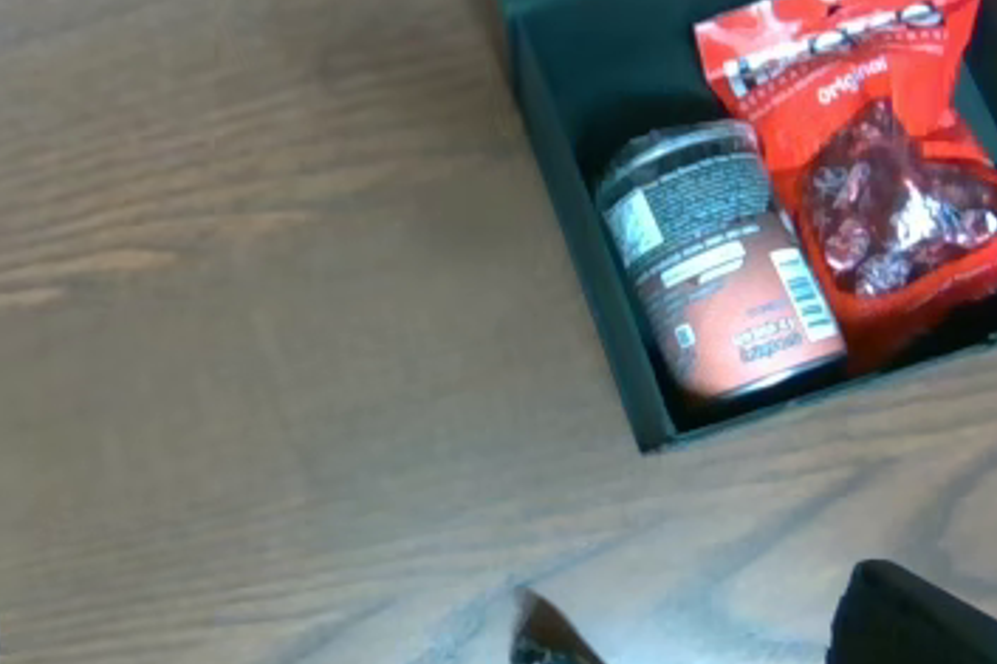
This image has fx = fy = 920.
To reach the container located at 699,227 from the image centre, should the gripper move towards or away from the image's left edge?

away from

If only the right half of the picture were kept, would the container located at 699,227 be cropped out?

no

